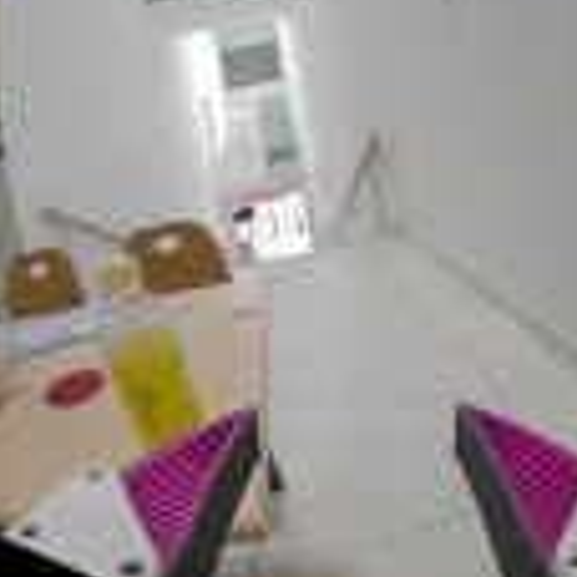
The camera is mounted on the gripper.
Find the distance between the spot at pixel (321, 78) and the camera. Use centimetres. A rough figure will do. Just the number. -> 550
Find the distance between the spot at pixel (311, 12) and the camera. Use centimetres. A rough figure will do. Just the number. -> 523
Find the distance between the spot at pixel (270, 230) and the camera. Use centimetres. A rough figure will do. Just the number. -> 602
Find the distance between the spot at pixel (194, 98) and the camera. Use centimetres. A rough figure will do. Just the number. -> 661
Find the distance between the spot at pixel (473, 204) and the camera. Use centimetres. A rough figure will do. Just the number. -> 232
